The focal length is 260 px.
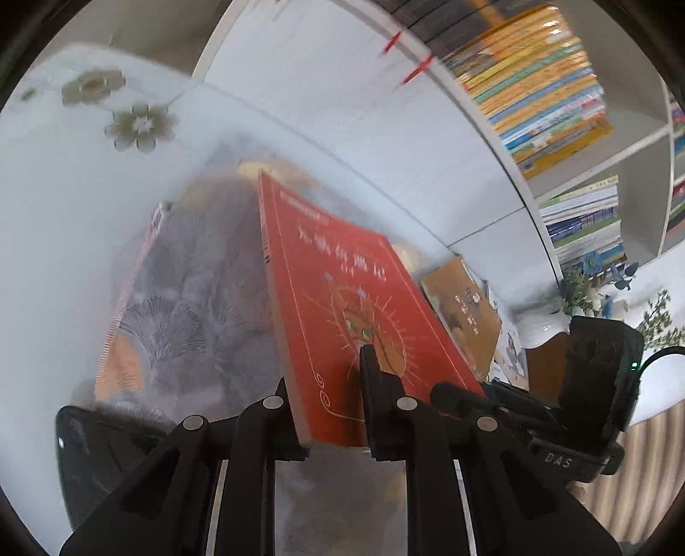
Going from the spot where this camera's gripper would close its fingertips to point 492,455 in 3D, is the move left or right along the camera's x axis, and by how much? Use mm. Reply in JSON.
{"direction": "right", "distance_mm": 43}

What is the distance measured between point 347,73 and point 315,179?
0.135 m

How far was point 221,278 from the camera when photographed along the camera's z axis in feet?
0.553

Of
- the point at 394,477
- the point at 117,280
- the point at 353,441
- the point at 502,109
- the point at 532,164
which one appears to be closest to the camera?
the point at 353,441

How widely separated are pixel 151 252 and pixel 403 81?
297 millimetres

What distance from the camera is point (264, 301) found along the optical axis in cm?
18.2

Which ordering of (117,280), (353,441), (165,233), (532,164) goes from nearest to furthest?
1. (353,441)
2. (117,280)
3. (165,233)
4. (532,164)

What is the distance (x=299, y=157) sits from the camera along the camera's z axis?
11.01 inches

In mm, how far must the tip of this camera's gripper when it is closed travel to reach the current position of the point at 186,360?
92

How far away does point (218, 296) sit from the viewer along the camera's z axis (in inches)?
6.39

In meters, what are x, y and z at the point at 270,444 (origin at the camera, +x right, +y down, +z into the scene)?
(-0.021, 0.048, 0.066)

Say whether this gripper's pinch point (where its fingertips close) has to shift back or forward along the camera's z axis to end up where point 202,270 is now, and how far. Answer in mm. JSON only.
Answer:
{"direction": "forward", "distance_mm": 31}

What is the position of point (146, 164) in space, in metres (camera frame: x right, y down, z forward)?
(-0.158, -0.098, 0.154)

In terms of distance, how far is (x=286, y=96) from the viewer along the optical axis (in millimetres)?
252

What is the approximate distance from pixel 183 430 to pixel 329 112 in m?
0.332

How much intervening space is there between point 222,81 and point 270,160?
0.141m

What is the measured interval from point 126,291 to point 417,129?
34.1cm

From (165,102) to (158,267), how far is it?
19.7cm

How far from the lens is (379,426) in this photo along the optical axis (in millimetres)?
75

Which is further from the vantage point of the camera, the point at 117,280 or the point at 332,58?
the point at 332,58

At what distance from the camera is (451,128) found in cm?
26.7

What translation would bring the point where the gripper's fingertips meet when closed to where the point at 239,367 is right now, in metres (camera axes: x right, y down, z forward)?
(-0.062, 0.017, 0.020)

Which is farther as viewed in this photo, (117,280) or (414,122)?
(414,122)

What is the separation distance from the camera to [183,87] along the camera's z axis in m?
0.200

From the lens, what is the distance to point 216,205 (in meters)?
0.186

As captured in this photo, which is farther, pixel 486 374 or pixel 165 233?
pixel 486 374

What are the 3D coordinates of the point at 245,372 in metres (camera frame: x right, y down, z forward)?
(-0.059, 0.055, 0.151)
